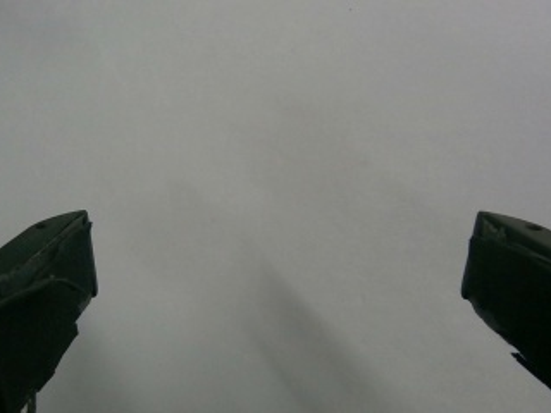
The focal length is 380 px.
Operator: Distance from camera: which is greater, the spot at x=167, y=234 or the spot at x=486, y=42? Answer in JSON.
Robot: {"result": "spot at x=486, y=42"}
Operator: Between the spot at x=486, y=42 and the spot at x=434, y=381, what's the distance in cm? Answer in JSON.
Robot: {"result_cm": 20.4}
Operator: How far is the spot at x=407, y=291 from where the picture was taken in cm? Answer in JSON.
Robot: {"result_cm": 16.8}
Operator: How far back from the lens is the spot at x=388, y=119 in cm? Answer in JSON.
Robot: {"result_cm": 21.0}
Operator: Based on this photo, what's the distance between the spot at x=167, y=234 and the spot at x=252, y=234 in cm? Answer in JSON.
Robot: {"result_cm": 3.9}
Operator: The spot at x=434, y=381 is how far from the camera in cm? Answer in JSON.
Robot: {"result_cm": 15.4}
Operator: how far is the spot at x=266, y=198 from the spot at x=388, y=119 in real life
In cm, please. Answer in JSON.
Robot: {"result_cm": 8.4}
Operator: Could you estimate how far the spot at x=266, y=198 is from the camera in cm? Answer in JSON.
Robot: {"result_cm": 18.2}
